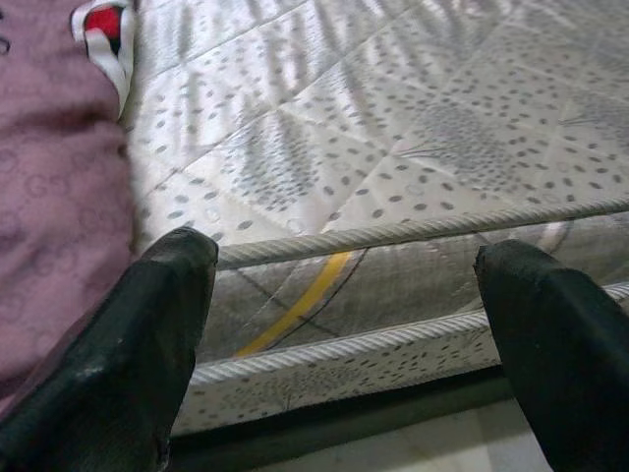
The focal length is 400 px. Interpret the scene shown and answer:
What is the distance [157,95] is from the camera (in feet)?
1.00

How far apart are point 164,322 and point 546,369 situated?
69mm

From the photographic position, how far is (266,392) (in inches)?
11.53

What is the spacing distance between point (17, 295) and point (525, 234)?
26.9cm

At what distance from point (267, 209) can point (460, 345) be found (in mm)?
182

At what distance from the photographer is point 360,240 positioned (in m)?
0.23

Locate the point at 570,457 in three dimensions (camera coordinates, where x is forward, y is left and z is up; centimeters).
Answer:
(6.9, -4.3, -3.8)

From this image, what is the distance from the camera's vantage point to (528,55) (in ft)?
1.34

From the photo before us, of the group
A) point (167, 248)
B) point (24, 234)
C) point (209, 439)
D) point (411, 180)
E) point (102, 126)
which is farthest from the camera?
point (209, 439)

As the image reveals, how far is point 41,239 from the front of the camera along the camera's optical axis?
0.532 feet

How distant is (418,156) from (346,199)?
0.07 metres

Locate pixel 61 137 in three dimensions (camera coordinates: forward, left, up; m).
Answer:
(0.201, 0.129, 0.048)

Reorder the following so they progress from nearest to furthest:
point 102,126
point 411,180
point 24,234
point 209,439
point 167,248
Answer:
point 167,248 < point 24,234 < point 102,126 < point 411,180 < point 209,439

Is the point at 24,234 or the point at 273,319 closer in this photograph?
the point at 24,234

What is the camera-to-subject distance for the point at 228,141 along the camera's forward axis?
27.9 centimetres

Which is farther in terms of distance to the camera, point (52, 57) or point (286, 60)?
point (286, 60)

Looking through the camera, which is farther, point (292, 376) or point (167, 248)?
point (292, 376)

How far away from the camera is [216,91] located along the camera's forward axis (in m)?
0.32

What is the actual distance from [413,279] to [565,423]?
0.17 metres

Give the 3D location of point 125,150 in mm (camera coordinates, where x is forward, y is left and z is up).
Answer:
(260, 125, 54)

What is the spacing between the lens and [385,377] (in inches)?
13.29

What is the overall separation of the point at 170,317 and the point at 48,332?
115 millimetres

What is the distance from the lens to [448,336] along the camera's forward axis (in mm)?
285
